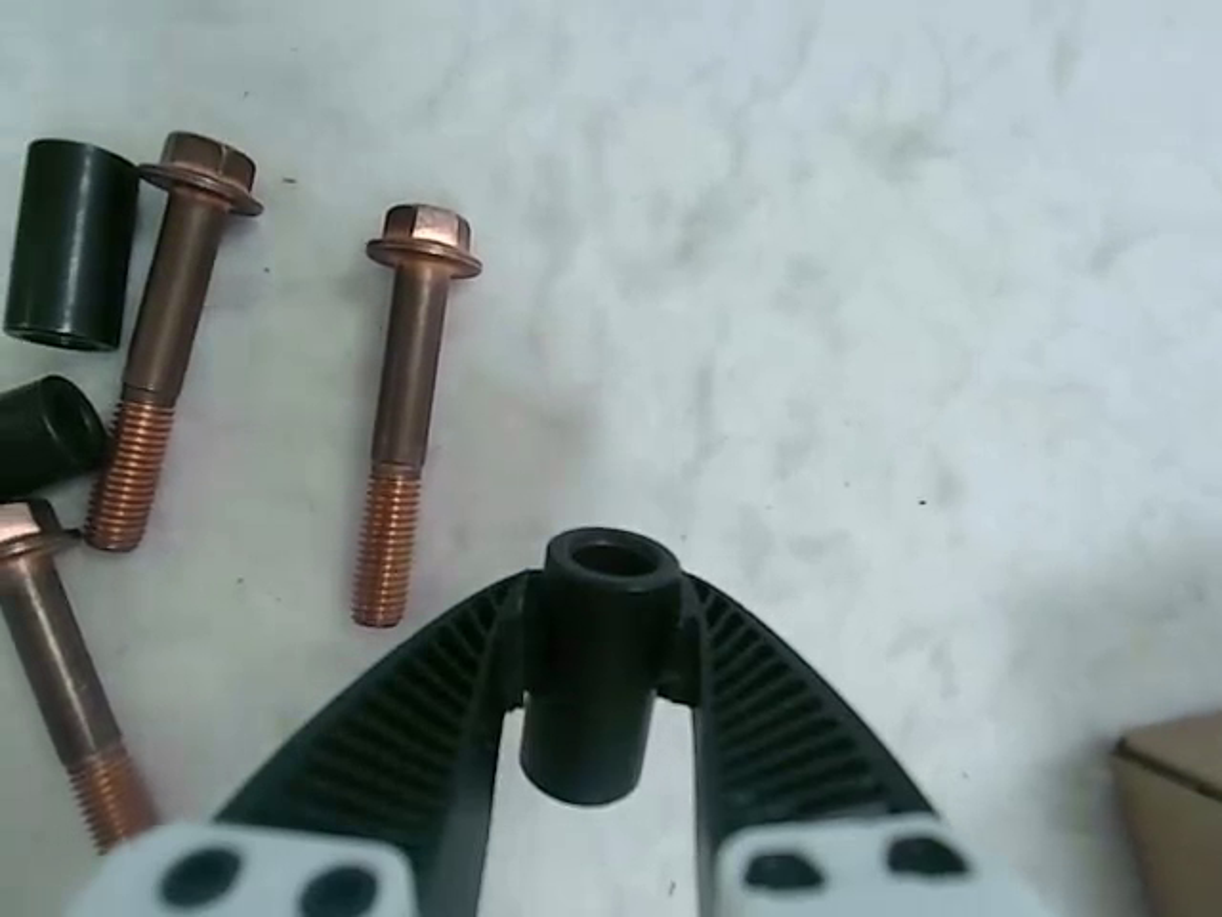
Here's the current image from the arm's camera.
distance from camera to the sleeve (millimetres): 119
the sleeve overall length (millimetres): 40
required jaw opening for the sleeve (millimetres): 20
